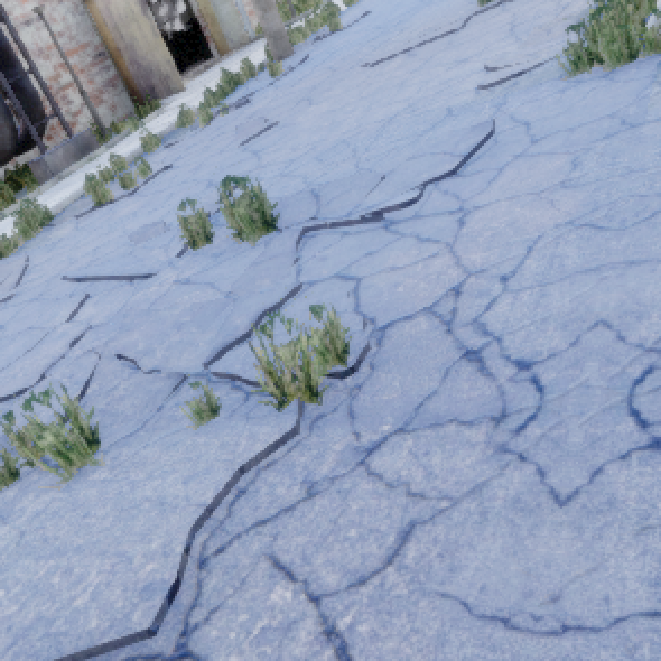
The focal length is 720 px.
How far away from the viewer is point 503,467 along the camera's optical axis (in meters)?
2.49

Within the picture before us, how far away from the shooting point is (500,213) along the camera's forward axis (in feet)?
14.5

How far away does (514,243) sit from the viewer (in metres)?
4.01

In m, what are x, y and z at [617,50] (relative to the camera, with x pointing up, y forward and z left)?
(2.08, 5.96, -2.15)

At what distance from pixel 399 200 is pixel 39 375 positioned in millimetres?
2895

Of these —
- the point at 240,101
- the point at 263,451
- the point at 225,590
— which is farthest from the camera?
the point at 240,101

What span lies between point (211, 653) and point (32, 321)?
17.2ft

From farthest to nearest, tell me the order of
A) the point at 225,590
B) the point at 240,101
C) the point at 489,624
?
the point at 240,101 → the point at 225,590 → the point at 489,624

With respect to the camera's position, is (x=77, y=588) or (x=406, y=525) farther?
(x=77, y=588)

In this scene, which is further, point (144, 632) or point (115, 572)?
point (115, 572)

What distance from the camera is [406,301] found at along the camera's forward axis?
3.91 metres

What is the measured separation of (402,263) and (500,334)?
4.07 ft

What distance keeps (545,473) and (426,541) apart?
0.45 meters

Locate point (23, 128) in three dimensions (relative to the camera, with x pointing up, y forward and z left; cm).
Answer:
(467, 1704, 732)

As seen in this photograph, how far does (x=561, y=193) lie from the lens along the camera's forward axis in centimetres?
434

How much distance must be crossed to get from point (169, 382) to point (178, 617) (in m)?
1.90

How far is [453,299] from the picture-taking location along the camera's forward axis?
12.2ft

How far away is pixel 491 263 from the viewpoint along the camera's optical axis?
3908 mm

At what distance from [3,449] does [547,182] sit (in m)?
3.55

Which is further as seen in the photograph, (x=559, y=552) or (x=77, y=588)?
(x=77, y=588)

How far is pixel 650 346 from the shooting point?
278 cm

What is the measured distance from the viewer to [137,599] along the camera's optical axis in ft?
7.92

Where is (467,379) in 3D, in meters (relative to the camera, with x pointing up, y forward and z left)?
(-0.23, 3.04, -0.56)
